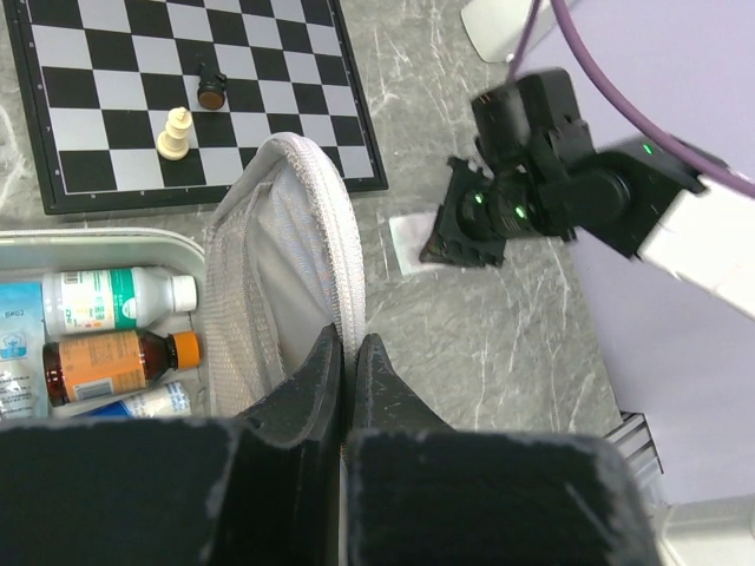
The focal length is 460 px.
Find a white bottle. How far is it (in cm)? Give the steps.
Pixel: (103, 300)
Opposite edges: (117, 269), (123, 329)
Size in pixels = sqrt((123 - 117)^2 + (329 - 269)^2) = 60 px
Real size ≈ 4.4 cm
Distance from the camera = focal length * real size / size in pixels = 460 * 4.4 / 60 = 33.7 cm
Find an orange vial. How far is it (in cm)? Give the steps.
Pixel: (119, 362)
Opposite edges: (116, 333), (127, 392)
Size in pixels = sqrt((127 - 116)^2 + (392 - 333)^2) = 60 px
Real size ≈ 4.3 cm
Distance from the camera = focal length * real size / size in pixels = 460 * 4.3 / 60 = 33.0 cm
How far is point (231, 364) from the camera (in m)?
0.22
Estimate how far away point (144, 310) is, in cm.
33.9
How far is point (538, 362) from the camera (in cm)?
60.5
